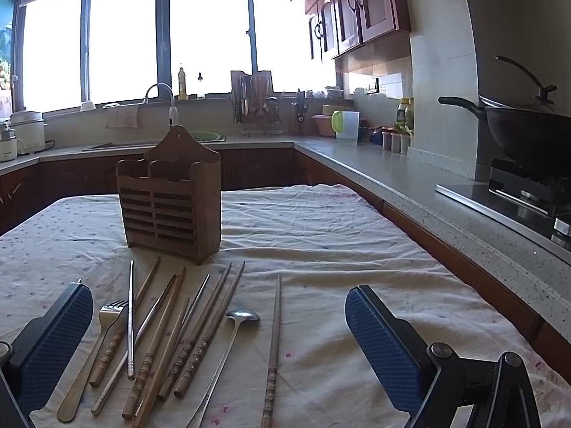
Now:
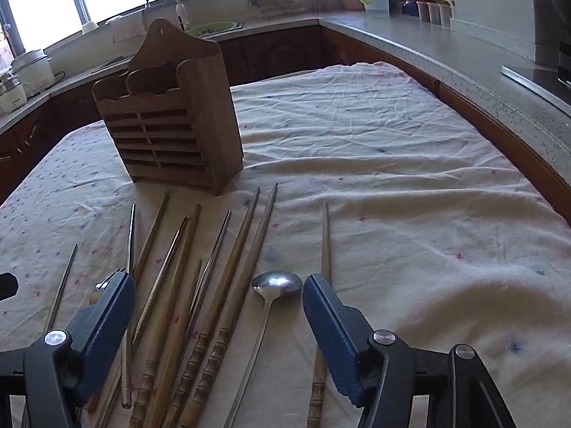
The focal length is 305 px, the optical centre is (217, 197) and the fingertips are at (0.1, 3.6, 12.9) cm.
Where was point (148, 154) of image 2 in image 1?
[150, 226]
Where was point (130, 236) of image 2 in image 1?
[130, 281]
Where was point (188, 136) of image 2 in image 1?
[187, 216]
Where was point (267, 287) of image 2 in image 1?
[236, 316]
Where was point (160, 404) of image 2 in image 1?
[157, 379]
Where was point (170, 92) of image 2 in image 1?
[181, 182]
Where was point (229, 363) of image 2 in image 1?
[208, 358]
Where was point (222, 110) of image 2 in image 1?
[213, 204]
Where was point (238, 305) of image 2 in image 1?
[215, 326]
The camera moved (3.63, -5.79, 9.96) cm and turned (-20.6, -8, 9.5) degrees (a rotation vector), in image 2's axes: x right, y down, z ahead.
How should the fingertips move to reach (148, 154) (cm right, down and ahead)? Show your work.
Same point in image 1: (150, 226)
Lens distortion: small
With the camera's turn undone = (150, 226) rotated by (20.6, 8, -9.5) degrees = (189, 123)
Shift in x = 189 − 148 = 41 px
Pixels from centre = 189 − 217 = -28 px
Depth = (focal length × move right − pixels from centre × move ahead) / shift = (305 × 3.63 − (-28) × 9.96) / 41 = (1107.15 − (-278.88)) / 41 = 1386.03 / 41 = 33.8 cm
Right of the camera ≈ -7.8 cm
Down from the camera ≈ -4.9 cm
From the fingertips = (right, down, depth) − fingertips = (-7.8, -4.9, 33.8) − (0.1, 3.6, 12.9) = (-7.9, -8.5, 20.9) cm
Is that point where the fingertips would close? no
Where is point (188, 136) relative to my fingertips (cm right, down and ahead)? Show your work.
Same point in image 1: (187, 216)
Lens distortion: small
With the camera's turn undone = (187, 216) rotated by (20.6, 8, -9.5) degrees = (224, 105)
Shift in x = 224 − 188 = 36 px
Pixels from centre = 224 − 217 = 7 px
Depth = (focal length × move right − pixels from centre × move ahead) / shift = (305 × 3.63 − 7 × 9.96) / 36 = (1107.15 − 69.72) / 36 = 1037.43 / 36 = 28.8 cm
Right of the camera ≈ -2.8 cm
Down from the camera ≈ -6.0 cm
From the fingertips = (right, down, depth) − fingertips = (-2.8, -6.0, 28.8) − (0.1, 3.6, 12.9) = (-2.9, -9.6, 15.9) cm
Is that point where the fingertips would close? no
